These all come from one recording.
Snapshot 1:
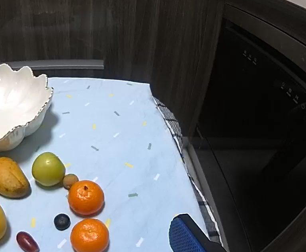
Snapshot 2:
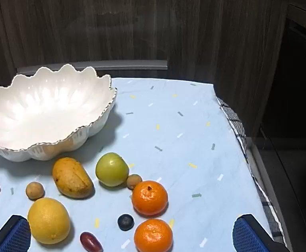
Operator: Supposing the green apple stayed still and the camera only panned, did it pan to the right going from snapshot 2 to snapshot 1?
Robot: yes
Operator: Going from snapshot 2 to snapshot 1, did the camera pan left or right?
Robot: right
